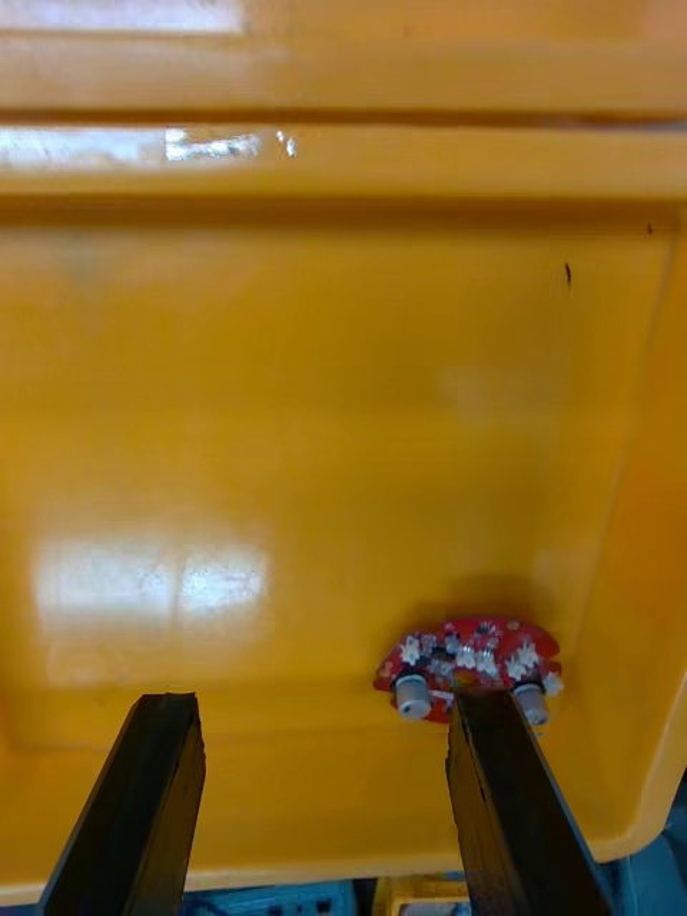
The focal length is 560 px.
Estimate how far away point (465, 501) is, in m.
0.254
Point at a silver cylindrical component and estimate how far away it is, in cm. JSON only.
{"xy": [411, 694], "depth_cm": 27.5}
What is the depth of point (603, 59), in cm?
13.3
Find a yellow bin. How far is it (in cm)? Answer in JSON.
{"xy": [264, 354], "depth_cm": 22.0}
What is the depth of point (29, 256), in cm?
19.9
